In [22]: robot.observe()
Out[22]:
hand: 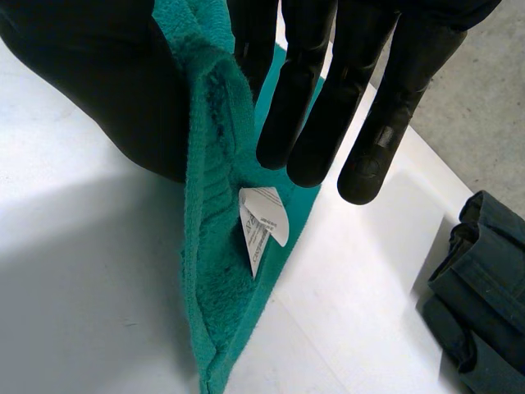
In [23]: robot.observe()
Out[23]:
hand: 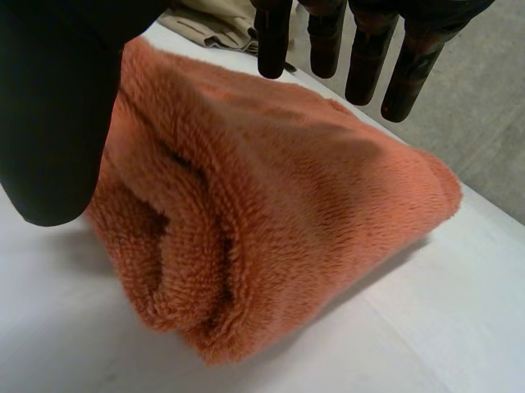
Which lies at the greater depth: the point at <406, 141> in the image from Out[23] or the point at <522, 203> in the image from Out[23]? The point at <406, 141> in the image from Out[23].
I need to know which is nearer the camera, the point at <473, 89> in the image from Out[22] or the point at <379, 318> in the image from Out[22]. The point at <379, 318> in the image from Out[22].
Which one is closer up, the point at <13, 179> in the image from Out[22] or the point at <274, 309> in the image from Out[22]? The point at <13, 179> in the image from Out[22].
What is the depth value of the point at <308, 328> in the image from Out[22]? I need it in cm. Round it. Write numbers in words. Seventeen centimetres.
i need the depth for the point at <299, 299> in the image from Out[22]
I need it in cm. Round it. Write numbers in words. Eighteen centimetres.
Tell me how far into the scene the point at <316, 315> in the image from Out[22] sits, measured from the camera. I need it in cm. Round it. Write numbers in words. Eighteen centimetres.
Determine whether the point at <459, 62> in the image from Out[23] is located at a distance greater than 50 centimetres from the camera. Yes.
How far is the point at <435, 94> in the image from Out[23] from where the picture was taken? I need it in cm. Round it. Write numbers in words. Sixty-three centimetres.
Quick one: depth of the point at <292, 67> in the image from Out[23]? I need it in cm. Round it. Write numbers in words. Seventy-two centimetres.
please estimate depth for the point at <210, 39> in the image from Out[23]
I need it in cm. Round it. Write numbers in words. Fifty-three centimetres.
